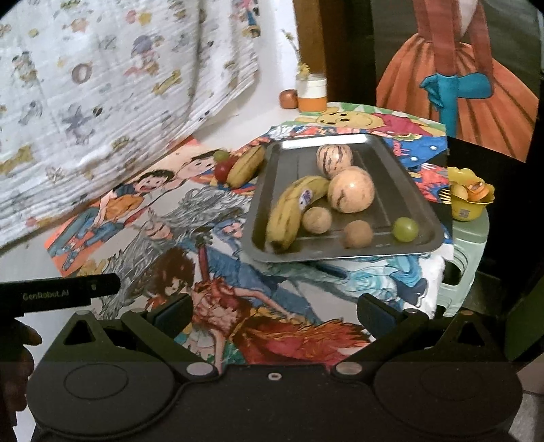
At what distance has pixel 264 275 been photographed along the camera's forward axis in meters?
0.228

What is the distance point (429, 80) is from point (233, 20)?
0.625 m

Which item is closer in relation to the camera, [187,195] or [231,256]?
[231,256]

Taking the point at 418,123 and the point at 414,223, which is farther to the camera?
the point at 418,123

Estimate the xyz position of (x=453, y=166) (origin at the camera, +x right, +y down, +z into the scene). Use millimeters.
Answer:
(640, -247, 722)

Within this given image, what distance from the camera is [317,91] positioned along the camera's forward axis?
57.6cm

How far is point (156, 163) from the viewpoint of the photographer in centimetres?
44.9

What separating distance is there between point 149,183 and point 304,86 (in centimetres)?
45.0

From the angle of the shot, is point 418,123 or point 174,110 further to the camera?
point 418,123

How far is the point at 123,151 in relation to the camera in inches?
14.50

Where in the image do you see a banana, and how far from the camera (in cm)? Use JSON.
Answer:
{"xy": [292, 207], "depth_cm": 24.9}

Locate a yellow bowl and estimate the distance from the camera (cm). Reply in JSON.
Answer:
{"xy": [468, 196], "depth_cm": 55.9}

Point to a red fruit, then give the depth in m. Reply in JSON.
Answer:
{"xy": [222, 172], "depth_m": 0.354}

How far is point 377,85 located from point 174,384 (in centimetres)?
96.2

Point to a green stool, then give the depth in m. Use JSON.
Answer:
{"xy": [466, 258], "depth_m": 0.616}

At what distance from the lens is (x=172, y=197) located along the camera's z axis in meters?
0.347

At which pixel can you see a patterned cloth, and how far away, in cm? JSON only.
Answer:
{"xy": [102, 85], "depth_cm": 28.6}

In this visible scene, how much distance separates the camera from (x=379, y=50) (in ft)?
2.072

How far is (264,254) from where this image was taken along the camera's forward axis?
23.0cm

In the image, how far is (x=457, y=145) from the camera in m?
0.673

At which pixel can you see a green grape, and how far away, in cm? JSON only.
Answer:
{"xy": [405, 228], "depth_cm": 22.0}

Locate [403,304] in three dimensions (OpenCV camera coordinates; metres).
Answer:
(0.102, 0.056, 0.179)

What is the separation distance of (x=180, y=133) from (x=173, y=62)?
0.492ft
